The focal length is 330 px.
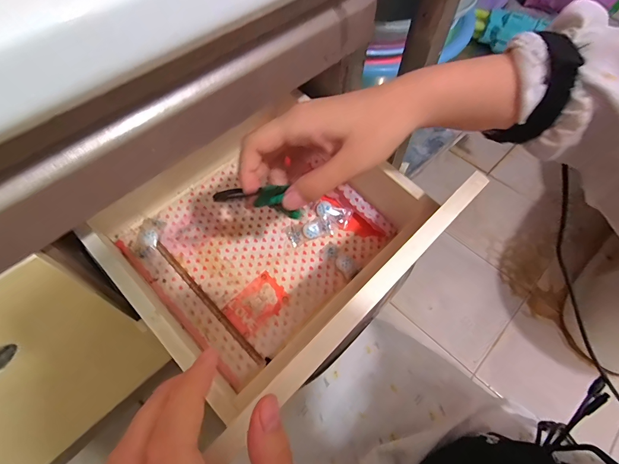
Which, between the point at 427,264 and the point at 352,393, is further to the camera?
the point at 427,264

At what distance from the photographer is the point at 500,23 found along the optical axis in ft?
2.355

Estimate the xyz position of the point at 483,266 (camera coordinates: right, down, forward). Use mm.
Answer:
(484, 96, 934)

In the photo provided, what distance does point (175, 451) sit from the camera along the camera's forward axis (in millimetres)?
117

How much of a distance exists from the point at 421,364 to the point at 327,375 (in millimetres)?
135

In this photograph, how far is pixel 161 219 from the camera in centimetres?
37.2

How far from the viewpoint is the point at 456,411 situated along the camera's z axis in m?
0.424

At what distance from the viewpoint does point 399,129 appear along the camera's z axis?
0.224 m

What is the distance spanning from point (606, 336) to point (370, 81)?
853 mm

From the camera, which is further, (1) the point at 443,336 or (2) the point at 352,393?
(1) the point at 443,336

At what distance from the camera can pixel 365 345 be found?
0.462 meters

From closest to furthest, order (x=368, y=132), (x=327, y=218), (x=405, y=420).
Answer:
1. (x=368, y=132)
2. (x=327, y=218)
3. (x=405, y=420)

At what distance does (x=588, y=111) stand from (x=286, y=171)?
21.6cm

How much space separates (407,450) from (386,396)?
62mm

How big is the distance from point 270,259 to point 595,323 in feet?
3.030

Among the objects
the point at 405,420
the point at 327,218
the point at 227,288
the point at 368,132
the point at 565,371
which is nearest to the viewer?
the point at 368,132

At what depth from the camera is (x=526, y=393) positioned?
0.765 metres

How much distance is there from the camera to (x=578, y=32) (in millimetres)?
224

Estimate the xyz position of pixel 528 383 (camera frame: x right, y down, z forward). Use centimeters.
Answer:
(50.5, 34.8, 77.5)

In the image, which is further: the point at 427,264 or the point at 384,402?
the point at 427,264

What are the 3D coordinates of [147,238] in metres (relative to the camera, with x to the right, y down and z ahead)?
(-0.175, 0.007, 0.360)

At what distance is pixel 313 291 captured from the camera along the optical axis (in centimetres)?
35.7

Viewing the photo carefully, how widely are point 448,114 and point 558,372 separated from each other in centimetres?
83.5
